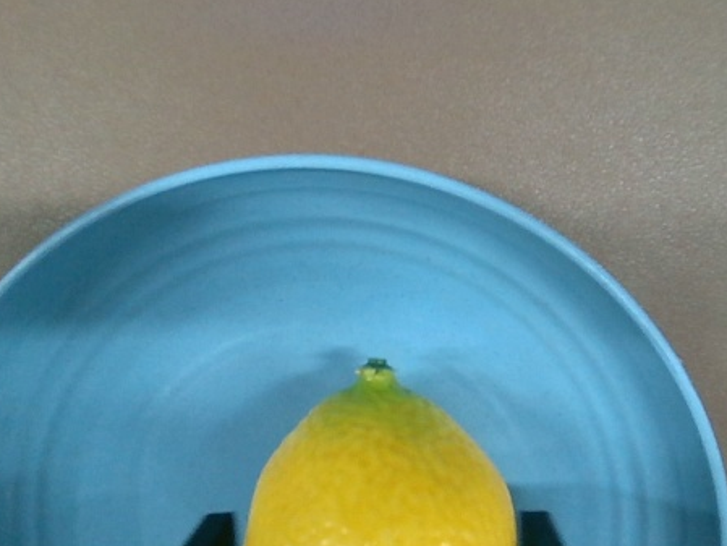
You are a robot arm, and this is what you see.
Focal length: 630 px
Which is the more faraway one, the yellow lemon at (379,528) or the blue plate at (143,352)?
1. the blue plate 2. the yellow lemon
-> 1. the blue plate
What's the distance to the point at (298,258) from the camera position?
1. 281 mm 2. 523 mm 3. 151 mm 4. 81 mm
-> 3. 151 mm
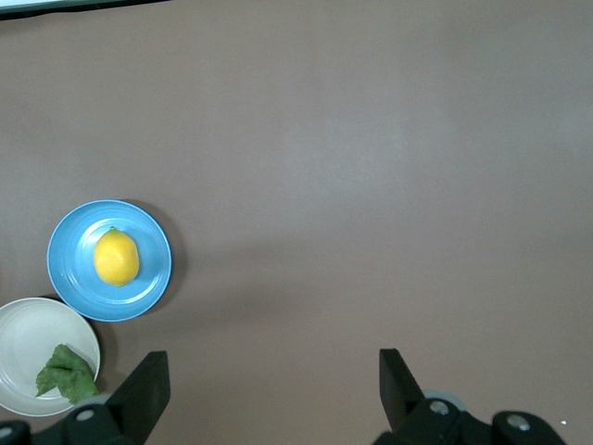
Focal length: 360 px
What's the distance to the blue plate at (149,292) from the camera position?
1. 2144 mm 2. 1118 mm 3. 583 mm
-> 3. 583 mm
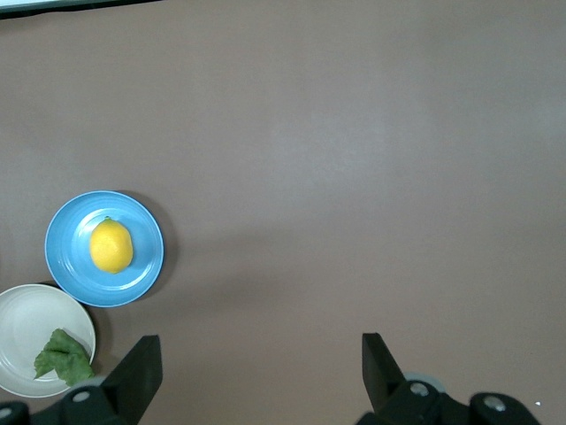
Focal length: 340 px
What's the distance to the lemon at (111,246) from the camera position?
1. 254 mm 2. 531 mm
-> 2. 531 mm
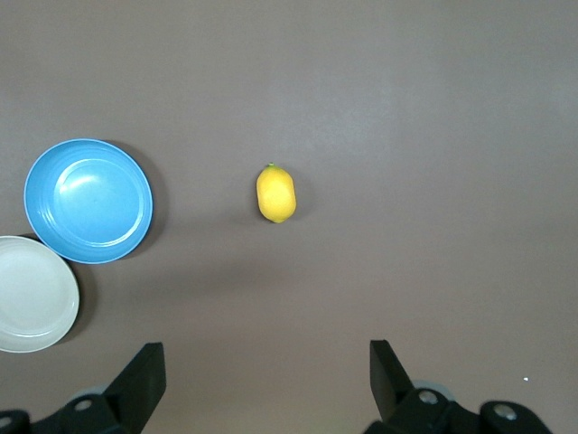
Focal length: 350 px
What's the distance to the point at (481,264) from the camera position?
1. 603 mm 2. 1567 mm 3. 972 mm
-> 1. 603 mm
